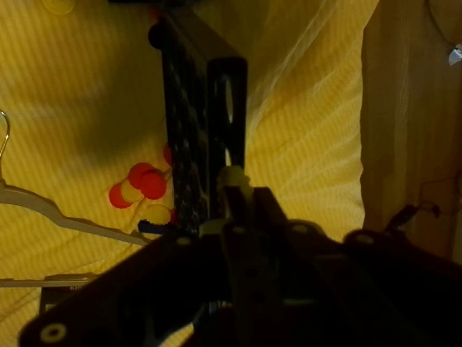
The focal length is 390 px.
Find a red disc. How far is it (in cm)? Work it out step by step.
Pixel: (153, 184)
Endpoints: (143, 175), (162, 196)
Span in the image = sqrt((162 - 143)^2 + (196 - 175)^2) = 28 px
Actual span ≈ 3.2 cm
Distance from the camera = focal length * actual span / span in the image = 390 * 3.2 / 28 = 44.6 cm
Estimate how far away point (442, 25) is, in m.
1.36
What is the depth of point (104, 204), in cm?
45.1
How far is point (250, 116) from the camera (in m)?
0.38
